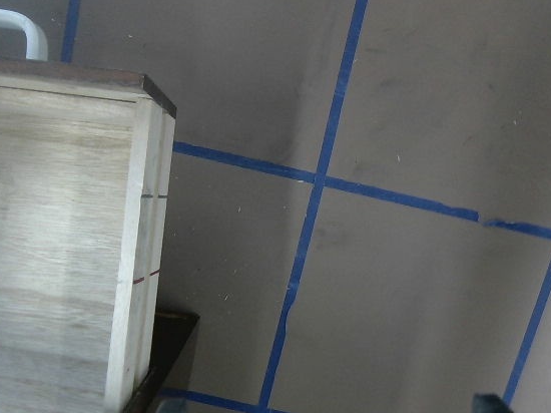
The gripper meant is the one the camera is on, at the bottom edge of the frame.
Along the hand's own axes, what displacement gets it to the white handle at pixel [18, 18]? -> It's 0.177 meters to the left, 0.176 meters up and 0.133 meters forward in the gripper's frame.
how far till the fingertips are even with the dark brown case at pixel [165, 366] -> That'd be 0.181 meters.
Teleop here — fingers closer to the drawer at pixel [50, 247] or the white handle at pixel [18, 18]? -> Looks like the drawer.
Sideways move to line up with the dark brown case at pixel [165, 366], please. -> It comes to 0.108 meters to the left.
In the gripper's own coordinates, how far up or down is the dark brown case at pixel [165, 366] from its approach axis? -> Shift 0.057 meters down.
